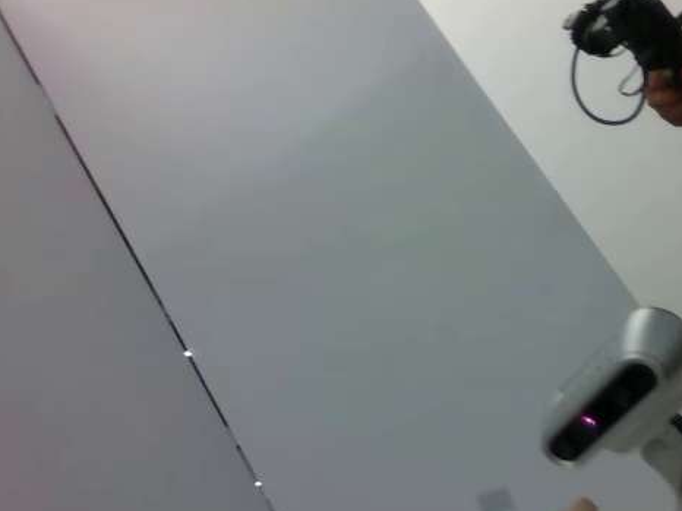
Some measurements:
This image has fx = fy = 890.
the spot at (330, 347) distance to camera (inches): 33
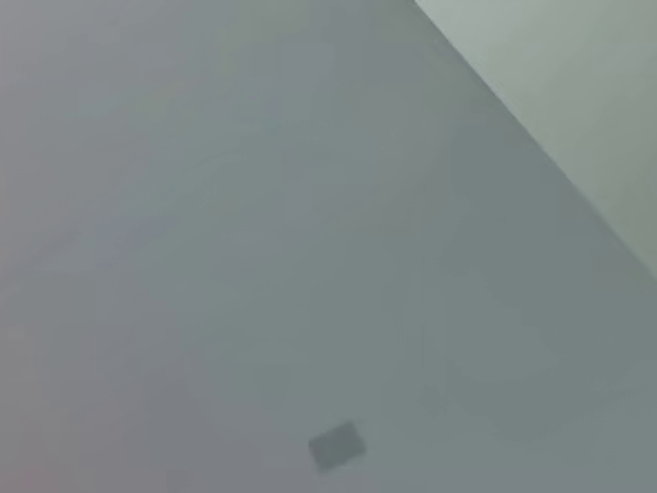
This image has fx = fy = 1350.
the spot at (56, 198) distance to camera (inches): 32
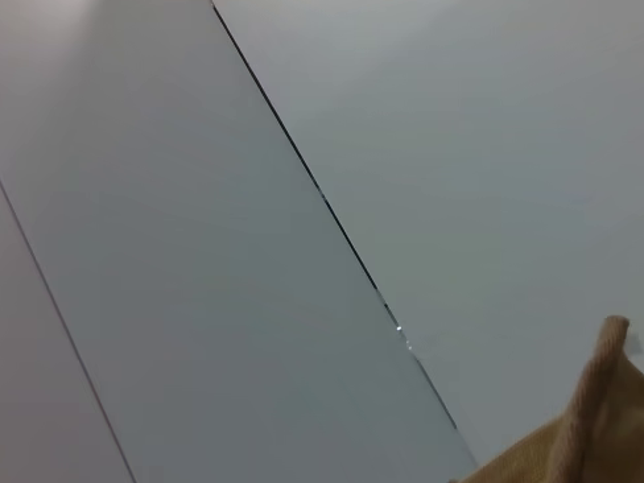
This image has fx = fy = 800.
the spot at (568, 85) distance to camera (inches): 31
